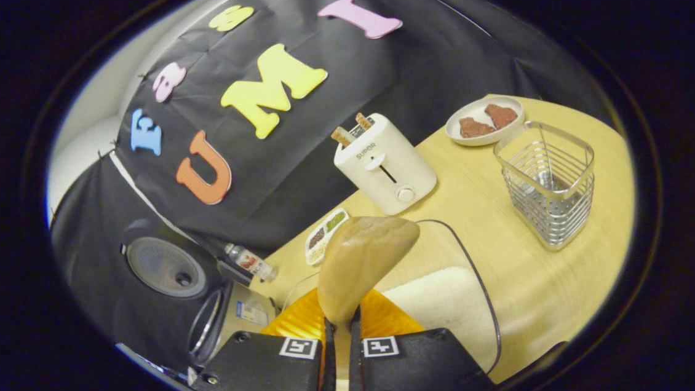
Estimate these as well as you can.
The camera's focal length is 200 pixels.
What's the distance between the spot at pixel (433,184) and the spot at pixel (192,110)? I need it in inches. about 37.0 inches
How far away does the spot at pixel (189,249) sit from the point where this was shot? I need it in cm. about 26.5 centimeters
